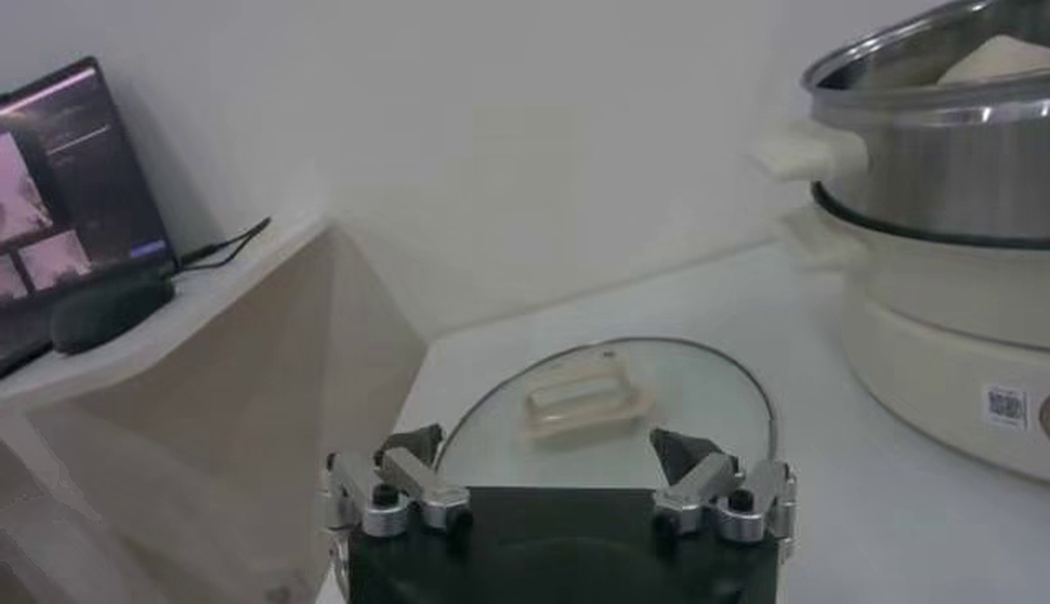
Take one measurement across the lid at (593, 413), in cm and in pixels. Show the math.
Actual size ≈ 27.7 cm
Edges: (468, 413), (775, 413)
Size in the image = 775 - 468 = 307 px
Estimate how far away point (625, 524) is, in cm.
14.9
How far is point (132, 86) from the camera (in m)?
0.634
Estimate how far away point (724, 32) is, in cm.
54.7
